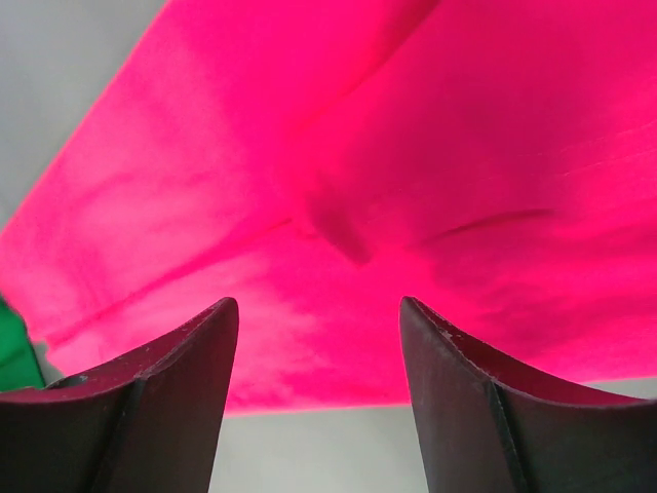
(1) Is the spot at pixel (221, 192) more remote from the camera than the spot at pixel (269, 98)?
Solution: Yep.
(2) depth of the spot at pixel (492, 35)
Answer in centimeters.
Solution: 11.5cm.
(3) Which is nearer to the camera, would you say: the spot at pixel (448, 48) or the spot at pixel (146, 314)?
Solution: The spot at pixel (448, 48).
(4) How far away does the spot at pixel (388, 67) sit from the point where this was shot, in centimeters?
Solution: 13.4cm.
(5) How far does the spot at pixel (388, 67) sit from the spot at pixel (448, 48), in centimeters?
Solution: 2.0cm.
(6) Does the gap between the lens and the spot at pixel (545, 27) exceed 8cm?
Solution: Yep.
(7) what is distance between the spot at pixel (269, 98) and the spot at pixel (221, 192)
Answer in centimeters.
Solution: 6.0cm.
(8) Could you tell me how far apart the spot at pixel (545, 27) and the spot at pixel (492, 35) really are, in centimeters?
Solution: 1.4cm.
